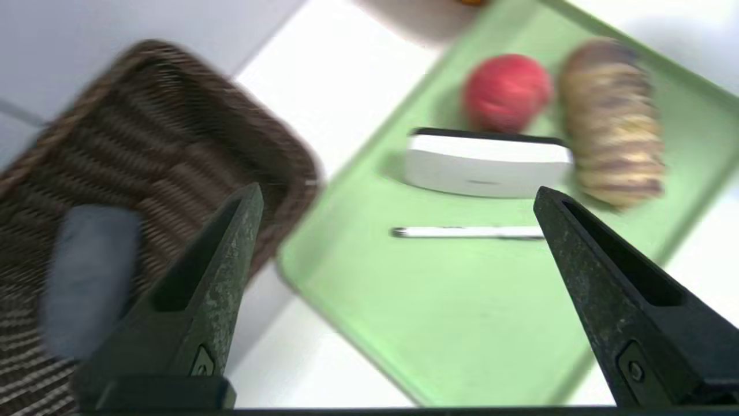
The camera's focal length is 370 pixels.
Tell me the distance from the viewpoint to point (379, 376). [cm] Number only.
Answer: 31.8
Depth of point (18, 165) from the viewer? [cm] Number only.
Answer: 27.4
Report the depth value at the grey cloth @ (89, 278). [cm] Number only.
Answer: 29.7
